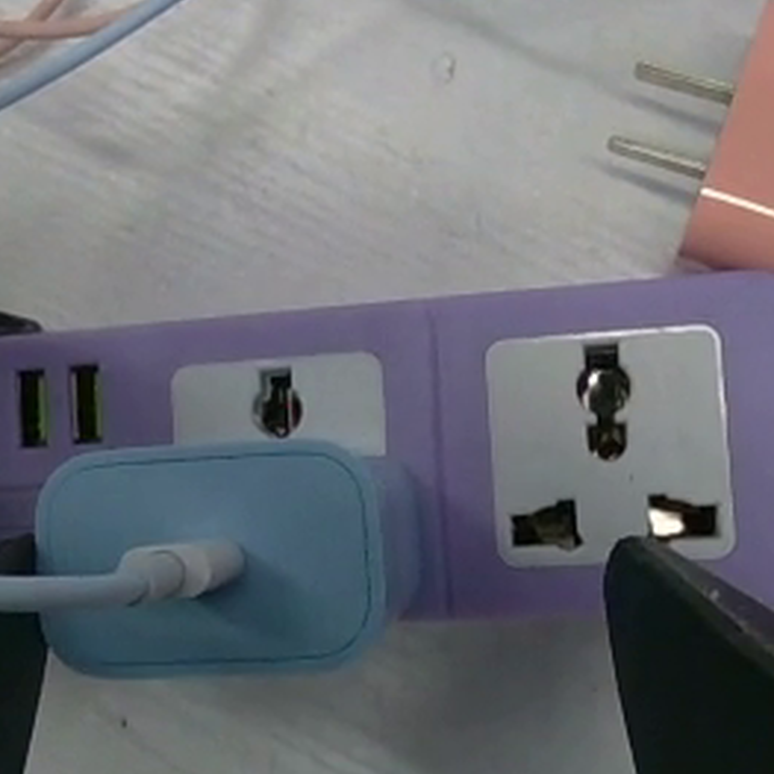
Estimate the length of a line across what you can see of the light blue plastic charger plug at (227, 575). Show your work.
True span ≈ 2.6 cm
Edges: (221, 446), (233, 672)
Span in the image = √((233 − 221)² + (672 − 446)²) = 226 px
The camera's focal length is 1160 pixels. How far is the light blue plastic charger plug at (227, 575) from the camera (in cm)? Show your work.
Distance = focal length × true span ÷ span in the image = 1160 × 2.6 ÷ 226 = 13.3 cm
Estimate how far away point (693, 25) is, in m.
0.195
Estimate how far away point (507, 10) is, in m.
0.202
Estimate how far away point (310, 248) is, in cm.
20.8
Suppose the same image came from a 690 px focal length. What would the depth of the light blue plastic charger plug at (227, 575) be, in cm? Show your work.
Distance = focal length × true span ÷ span in the image = 690 × 2.6 ÷ 226 = 7.9 cm
